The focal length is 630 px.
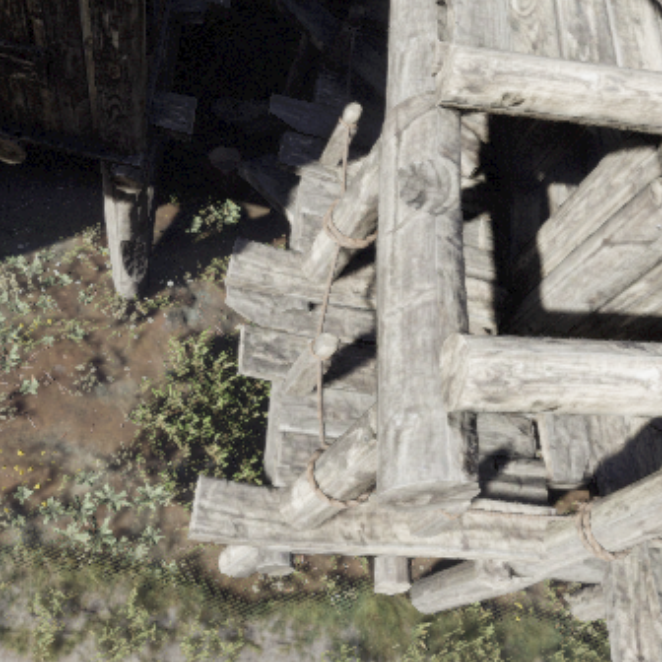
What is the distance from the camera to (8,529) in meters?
7.09

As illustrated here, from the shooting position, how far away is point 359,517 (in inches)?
210

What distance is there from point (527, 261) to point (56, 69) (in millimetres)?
4634

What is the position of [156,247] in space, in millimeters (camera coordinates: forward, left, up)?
(8926, 2317, 1112)

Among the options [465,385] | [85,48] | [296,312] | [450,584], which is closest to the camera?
[465,385]

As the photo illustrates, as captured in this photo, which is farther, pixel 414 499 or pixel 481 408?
pixel 414 499

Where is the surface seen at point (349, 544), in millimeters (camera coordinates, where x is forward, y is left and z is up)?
(5192, -179, -1796)

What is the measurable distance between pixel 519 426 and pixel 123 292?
5.20 m

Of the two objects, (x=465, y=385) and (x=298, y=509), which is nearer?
(x=465, y=385)

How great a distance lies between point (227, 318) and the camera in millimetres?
8706

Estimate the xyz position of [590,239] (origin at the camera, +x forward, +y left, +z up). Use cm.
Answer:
(550, -234, 81)

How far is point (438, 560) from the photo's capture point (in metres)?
8.02

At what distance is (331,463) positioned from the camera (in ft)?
14.4

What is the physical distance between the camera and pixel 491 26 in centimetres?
464

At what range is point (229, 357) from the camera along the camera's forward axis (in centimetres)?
850

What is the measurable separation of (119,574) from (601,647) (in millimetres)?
6227

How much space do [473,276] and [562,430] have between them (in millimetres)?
1935

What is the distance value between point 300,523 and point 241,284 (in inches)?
94.9

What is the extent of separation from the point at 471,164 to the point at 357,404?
10.9 ft

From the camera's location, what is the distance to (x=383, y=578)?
17.3 ft

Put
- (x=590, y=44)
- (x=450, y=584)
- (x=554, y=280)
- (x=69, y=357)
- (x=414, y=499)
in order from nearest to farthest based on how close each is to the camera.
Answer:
1. (x=414, y=499)
2. (x=590, y=44)
3. (x=554, y=280)
4. (x=450, y=584)
5. (x=69, y=357)

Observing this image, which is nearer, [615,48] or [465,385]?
[465,385]

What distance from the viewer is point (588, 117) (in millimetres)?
4502
